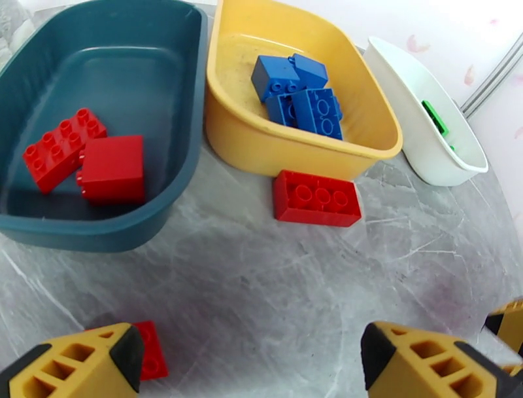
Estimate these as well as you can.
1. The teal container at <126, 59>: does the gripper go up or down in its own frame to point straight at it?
It's up in the gripper's frame.
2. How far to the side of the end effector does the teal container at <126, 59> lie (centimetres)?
It's 13.2 centimetres left.
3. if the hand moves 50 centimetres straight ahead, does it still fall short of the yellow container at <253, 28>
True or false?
false
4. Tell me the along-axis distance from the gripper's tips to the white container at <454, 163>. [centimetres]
17.1 centimetres.
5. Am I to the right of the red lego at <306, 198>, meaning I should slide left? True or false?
false
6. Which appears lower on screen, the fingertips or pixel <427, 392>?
Pixel <427, 392> is lower in the image.
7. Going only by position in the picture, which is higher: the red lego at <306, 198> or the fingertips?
In the picture, the red lego at <306, 198> appears higher than the fingertips.
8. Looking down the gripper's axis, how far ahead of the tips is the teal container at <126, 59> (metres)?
Roughly 0.214 metres.
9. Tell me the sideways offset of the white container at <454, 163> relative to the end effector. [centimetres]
Something like 21.9 centimetres right.
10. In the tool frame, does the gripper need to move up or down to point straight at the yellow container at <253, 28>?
It's up in the gripper's frame.
